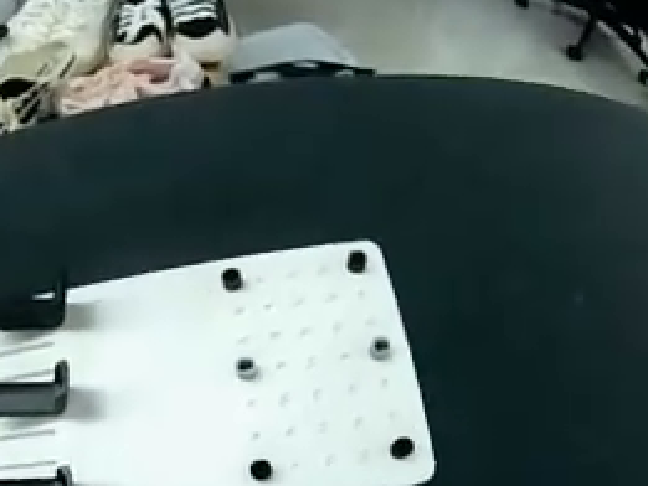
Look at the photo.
Farther one, point (16, 224) or point (75, 3)?
Answer:
point (75, 3)
So is point (175, 231) further from the camera than 0.28 m, would you say?
Answer:
yep
Tell which is farther away: point (73, 115) or point (75, 214).
Answer:
point (73, 115)
what is distance of point (475, 360) to the camera
Answer:
about 0.323 m
